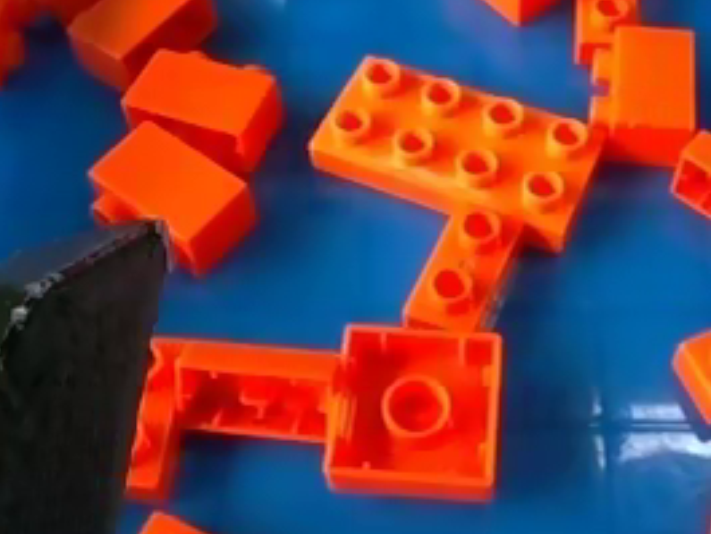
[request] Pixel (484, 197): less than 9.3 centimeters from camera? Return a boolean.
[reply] False
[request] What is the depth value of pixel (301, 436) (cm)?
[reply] 20.0
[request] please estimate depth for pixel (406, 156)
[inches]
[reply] 8.9
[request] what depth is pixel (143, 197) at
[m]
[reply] 0.222
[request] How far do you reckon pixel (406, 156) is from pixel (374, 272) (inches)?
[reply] 1.0
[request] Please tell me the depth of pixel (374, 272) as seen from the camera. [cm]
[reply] 22.5
